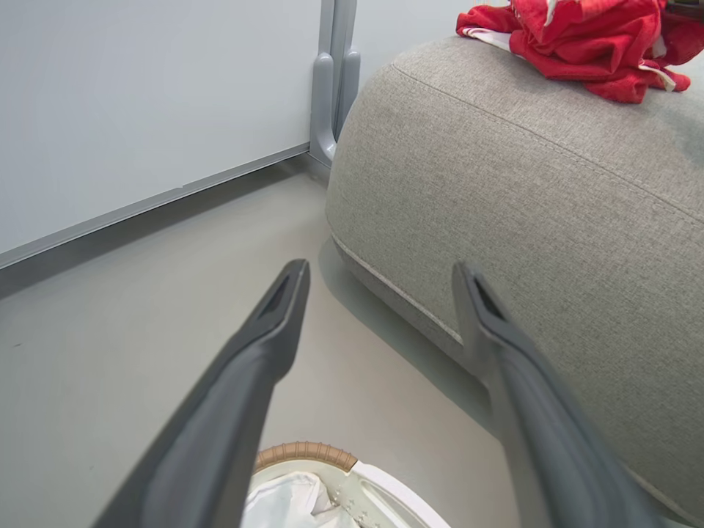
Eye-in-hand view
[request] Taking the point at 508,83 as the closer one, how much farther is the point at 404,424, in millimeters? No need to be exact.
[reply] 131 millimetres
[request] How far away does the point at 291,141 sit from the point where this was shot, in millimeters? No need to be exact.
[reply] 653 millimetres
[request] the depth at the point at 193,290, in millimeters? No need to be exact.
[reply] 508 millimetres
[request] quick q: the point at 133,139 under 200 millimetres from the cam? Reply YES or NO.
[reply] NO
[request] Tell me the distance from the viewpoint to the point at 419,443. Measure in millimeters. No need to be exact.
[reply] 414 millimetres
[request] Please report the distance between the lens and the point at 637,456. Measure in millimeters. No need to be exact.
[reply] 291 millimetres
